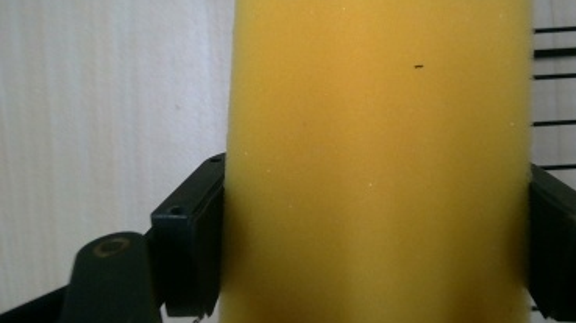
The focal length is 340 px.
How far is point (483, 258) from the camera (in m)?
0.065
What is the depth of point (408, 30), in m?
0.064
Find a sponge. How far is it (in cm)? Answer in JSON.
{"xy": [378, 145], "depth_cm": 6.3}
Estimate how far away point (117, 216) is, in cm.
16.7
